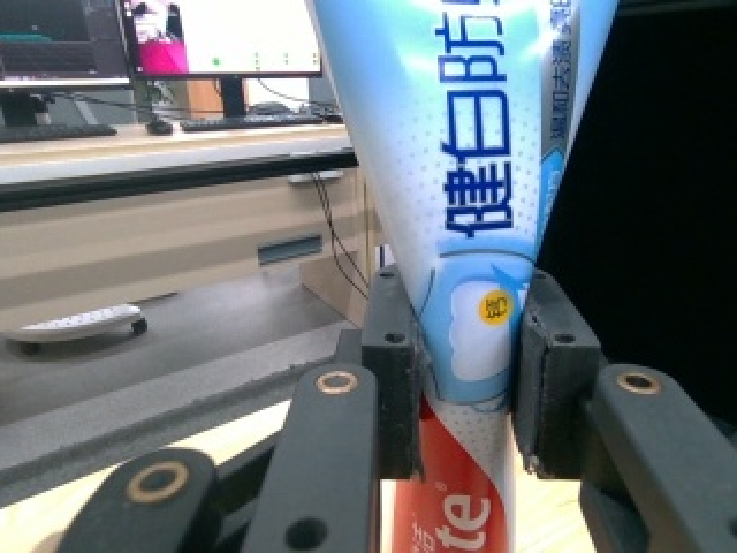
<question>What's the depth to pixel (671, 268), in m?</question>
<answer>0.59</answer>
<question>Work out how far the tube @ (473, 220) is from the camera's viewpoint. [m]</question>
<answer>0.08</answer>
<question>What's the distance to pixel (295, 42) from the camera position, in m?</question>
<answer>1.74</answer>
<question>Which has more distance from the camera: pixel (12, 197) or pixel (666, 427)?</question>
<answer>pixel (12, 197)</answer>
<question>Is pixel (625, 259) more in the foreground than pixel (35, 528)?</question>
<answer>no</answer>
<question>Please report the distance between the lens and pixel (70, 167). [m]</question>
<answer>1.09</answer>
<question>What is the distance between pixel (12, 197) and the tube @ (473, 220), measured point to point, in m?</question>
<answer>1.16</answer>
